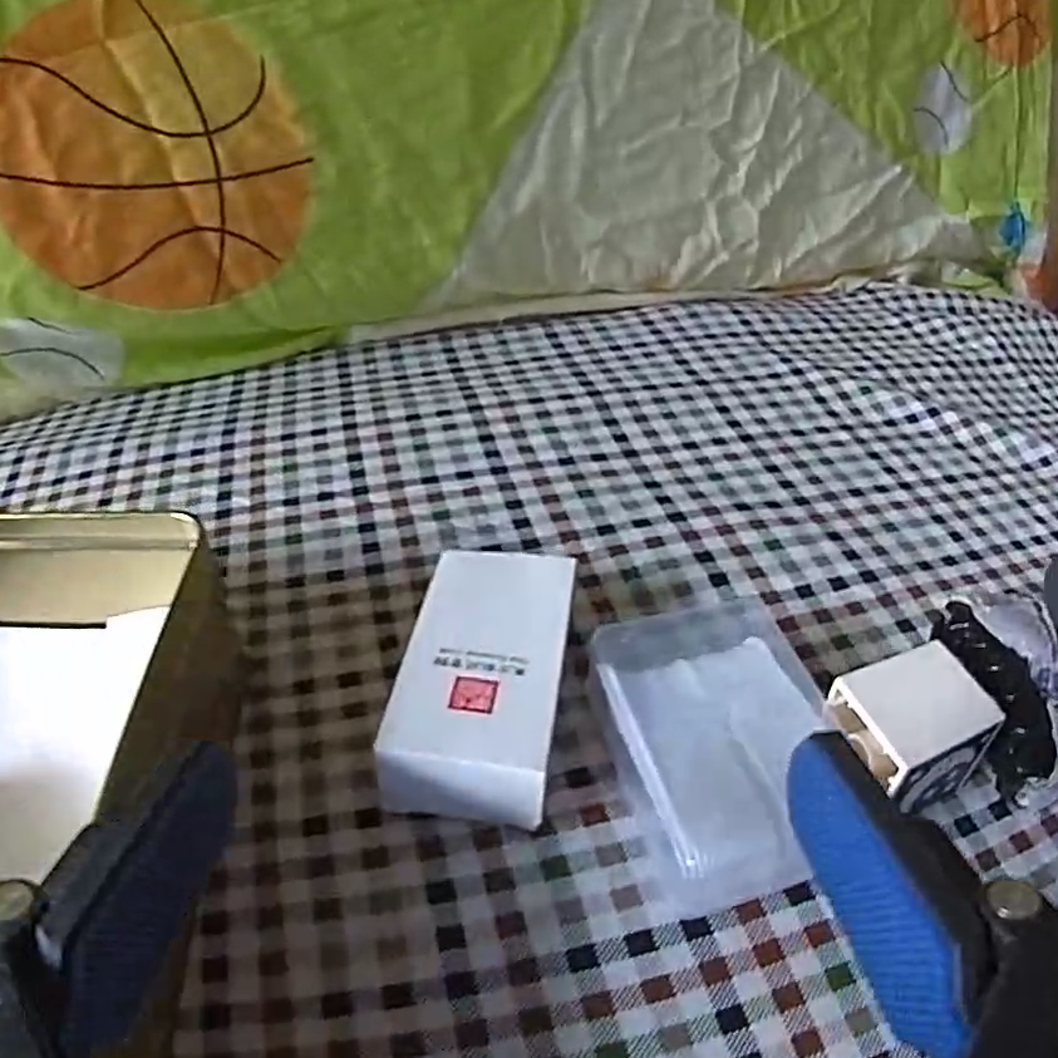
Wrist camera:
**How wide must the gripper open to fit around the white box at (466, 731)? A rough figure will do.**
That'd be about 4 cm.

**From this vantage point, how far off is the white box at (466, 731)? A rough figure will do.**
Somewhere near 17 cm.

